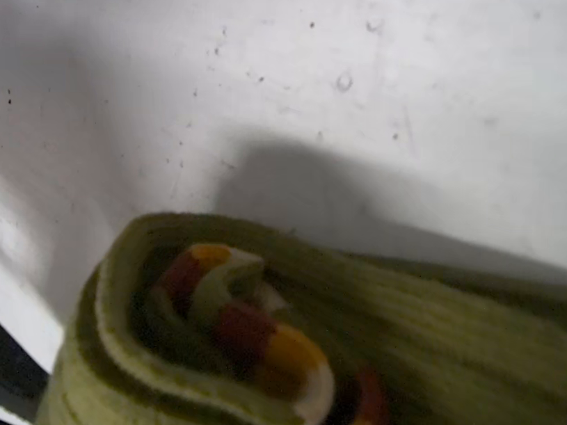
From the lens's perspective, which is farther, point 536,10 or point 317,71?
point 317,71

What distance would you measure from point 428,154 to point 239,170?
46 millimetres

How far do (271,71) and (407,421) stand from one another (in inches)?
2.76

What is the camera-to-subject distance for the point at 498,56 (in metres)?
0.07

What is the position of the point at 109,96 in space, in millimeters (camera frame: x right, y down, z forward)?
(-53, -33, 144)

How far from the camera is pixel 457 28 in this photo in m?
0.08

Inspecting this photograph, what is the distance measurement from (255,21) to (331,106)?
0.03 metres

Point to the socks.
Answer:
(184, 380)

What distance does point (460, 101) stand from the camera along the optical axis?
0.08 m

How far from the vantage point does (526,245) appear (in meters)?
0.07

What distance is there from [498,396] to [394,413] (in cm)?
1.8

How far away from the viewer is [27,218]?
0.19 meters

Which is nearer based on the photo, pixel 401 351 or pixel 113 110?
pixel 401 351

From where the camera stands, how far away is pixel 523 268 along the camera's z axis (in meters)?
0.07

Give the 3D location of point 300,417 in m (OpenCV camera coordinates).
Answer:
(0.003, 0.029, 0.072)

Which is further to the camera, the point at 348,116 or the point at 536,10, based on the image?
the point at 348,116

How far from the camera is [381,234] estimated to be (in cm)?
8.9

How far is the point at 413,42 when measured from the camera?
0.08 metres
